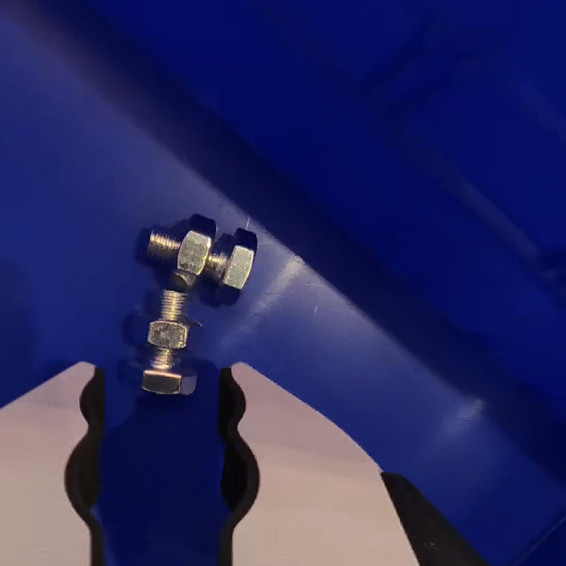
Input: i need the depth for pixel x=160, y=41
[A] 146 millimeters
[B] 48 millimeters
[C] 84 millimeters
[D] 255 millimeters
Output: A
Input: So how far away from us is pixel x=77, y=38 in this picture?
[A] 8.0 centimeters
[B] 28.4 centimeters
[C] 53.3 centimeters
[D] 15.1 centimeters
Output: D
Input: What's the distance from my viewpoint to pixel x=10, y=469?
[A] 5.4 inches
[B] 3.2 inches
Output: B
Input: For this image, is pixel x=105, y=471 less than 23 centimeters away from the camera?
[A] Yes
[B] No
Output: A
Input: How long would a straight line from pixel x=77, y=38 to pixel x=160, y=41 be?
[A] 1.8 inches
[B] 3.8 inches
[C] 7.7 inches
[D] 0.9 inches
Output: D
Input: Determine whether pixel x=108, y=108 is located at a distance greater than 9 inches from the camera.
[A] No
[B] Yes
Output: A
